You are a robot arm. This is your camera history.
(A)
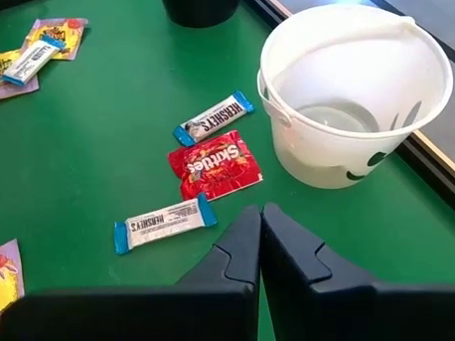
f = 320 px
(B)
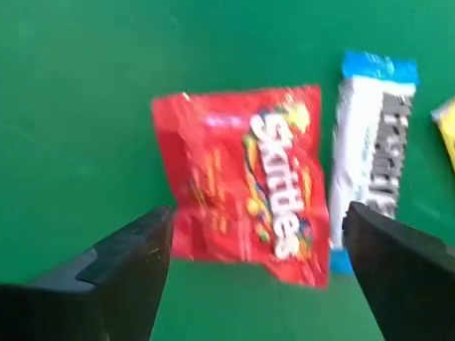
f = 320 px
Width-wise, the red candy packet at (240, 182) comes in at 61 millimeters.
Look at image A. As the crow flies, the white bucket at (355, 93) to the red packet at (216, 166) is 171 millimeters.
